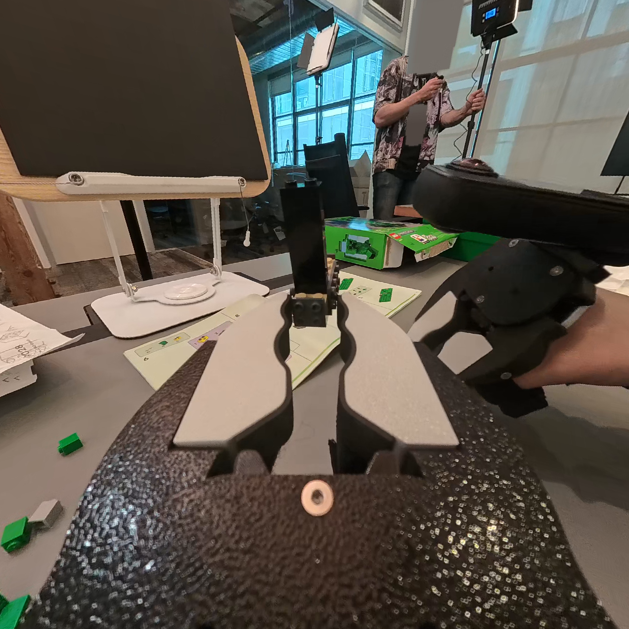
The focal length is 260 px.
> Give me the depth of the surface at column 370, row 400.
about 0.073 meters
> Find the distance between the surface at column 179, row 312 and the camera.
about 0.363 meters
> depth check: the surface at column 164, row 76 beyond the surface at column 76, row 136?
yep
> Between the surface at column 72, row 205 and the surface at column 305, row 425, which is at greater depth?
the surface at column 72, row 205
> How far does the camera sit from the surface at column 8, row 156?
about 0.243 meters
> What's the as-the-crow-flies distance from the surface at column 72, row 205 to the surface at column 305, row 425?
about 3.824 meters
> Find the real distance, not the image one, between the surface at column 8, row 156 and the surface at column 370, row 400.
about 0.383 meters
